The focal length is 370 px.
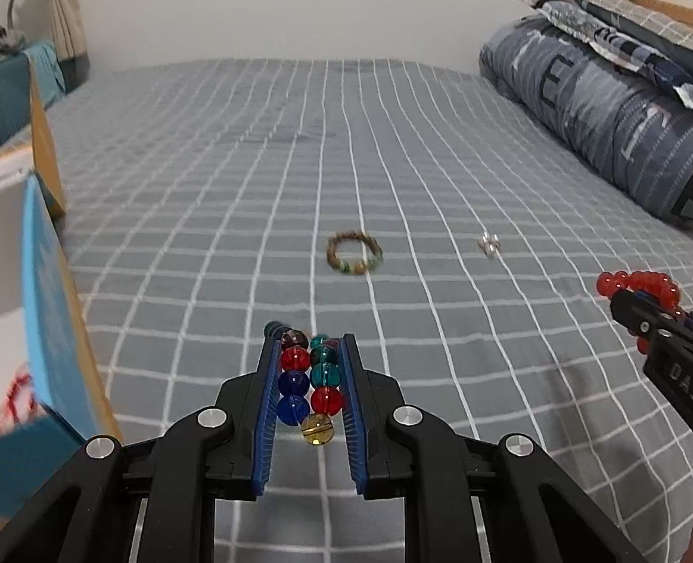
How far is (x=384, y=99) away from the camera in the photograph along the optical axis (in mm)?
850

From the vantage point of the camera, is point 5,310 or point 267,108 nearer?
point 5,310

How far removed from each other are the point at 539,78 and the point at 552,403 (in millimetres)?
901

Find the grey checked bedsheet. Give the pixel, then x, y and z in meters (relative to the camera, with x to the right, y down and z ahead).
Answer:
(251, 170), at (-0.137, -0.163, 0.507)

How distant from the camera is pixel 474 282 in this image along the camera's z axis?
334 mm

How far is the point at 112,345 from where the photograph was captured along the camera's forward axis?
235mm

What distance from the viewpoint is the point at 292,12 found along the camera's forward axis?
3.036 ft

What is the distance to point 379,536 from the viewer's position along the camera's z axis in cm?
16.2

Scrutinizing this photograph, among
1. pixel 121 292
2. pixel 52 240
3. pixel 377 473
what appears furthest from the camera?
pixel 121 292

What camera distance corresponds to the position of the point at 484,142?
0.712m

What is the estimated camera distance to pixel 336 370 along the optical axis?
0.363 feet

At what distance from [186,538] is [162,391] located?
0.671 feet

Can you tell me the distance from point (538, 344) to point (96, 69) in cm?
149.1

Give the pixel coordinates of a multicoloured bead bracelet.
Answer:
[312,387]

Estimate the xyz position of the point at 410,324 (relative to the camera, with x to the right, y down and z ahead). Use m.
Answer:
(0.051, 0.034, 0.287)

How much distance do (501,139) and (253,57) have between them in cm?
81.9

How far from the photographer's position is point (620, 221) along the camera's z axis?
1.563 feet

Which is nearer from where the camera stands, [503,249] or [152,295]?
[152,295]

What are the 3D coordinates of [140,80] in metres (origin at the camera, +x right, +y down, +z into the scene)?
(-0.623, -0.620, 0.875)

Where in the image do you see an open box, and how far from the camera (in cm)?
(43,313), 12.4 cm
